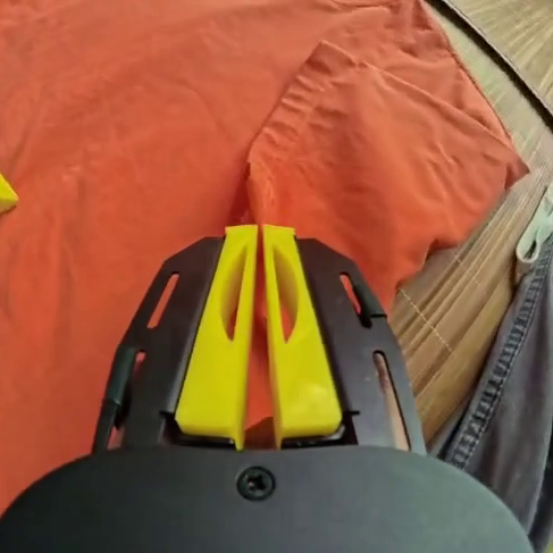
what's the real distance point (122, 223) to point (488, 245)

26.9 centimeters.

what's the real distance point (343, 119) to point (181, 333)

18.3 centimeters.

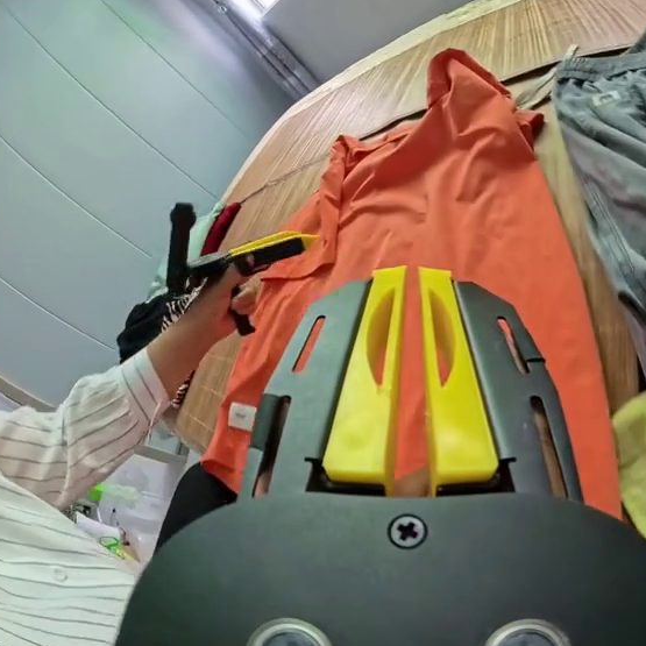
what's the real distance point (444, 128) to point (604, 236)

34.3 centimeters.

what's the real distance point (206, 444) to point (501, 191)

61.1 centimeters.

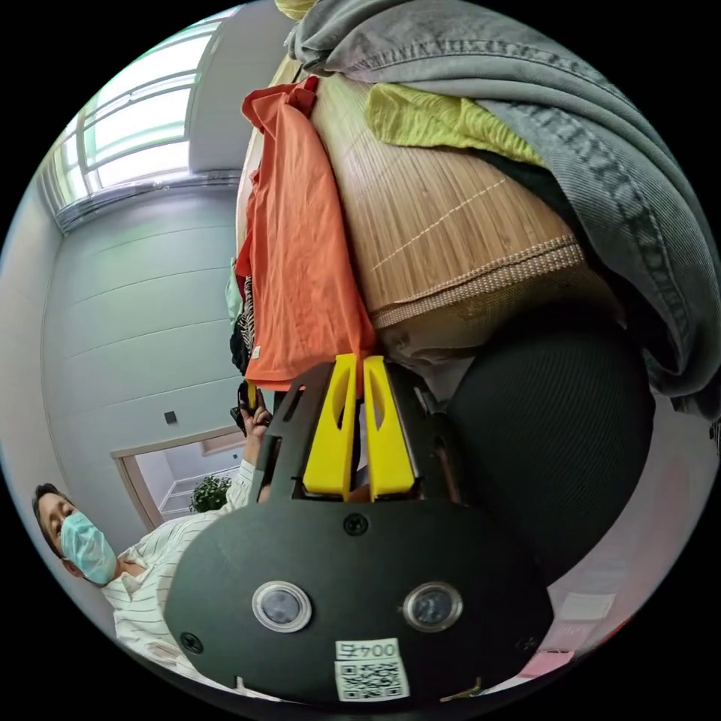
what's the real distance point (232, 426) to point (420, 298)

201.5 centimeters.

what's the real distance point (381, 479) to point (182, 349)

210.1 centimeters.

